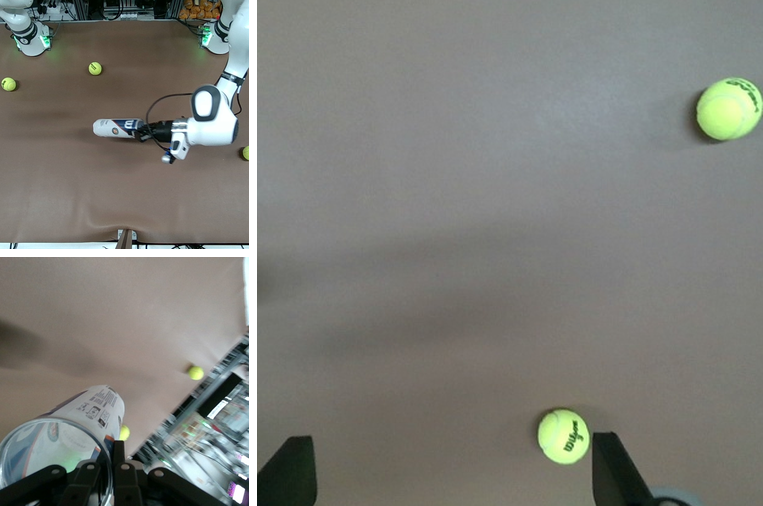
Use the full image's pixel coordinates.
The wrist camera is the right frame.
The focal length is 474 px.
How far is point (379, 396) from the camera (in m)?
0.678
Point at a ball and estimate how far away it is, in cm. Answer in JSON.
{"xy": [563, 435], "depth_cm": 60.8}
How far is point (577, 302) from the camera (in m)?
0.626
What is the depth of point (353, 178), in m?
0.608
